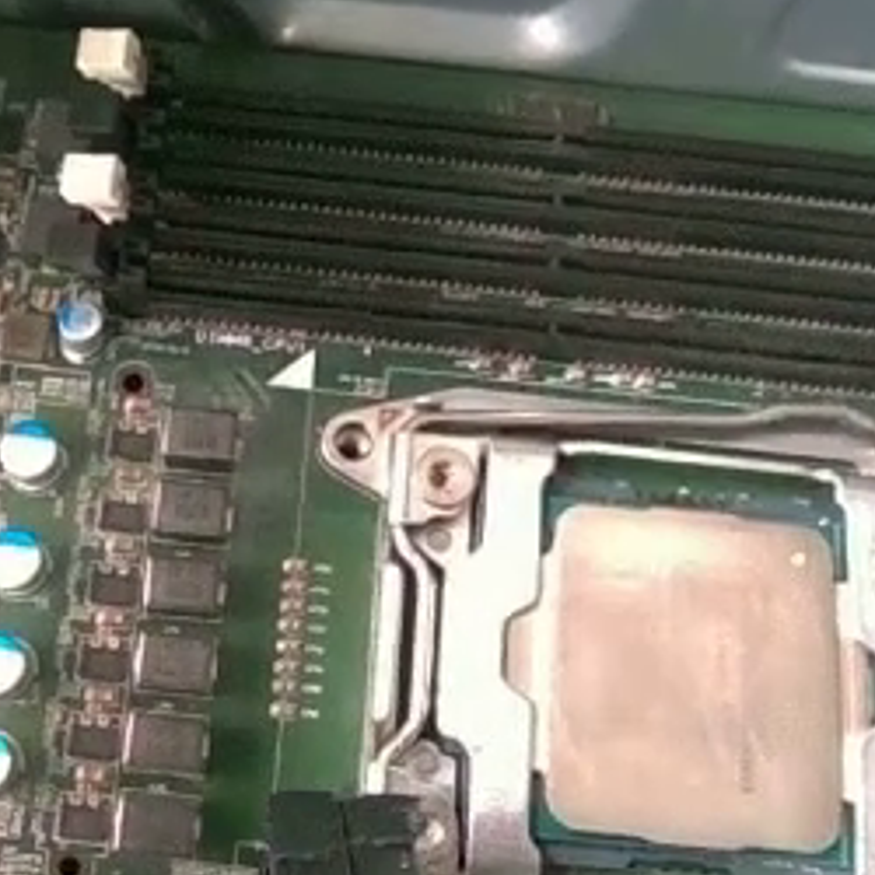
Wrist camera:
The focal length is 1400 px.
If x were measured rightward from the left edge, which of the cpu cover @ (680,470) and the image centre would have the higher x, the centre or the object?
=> The object
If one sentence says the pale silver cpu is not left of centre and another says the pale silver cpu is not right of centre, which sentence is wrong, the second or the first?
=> The second
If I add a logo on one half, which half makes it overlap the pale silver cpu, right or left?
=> Right
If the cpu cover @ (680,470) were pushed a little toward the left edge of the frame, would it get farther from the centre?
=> No
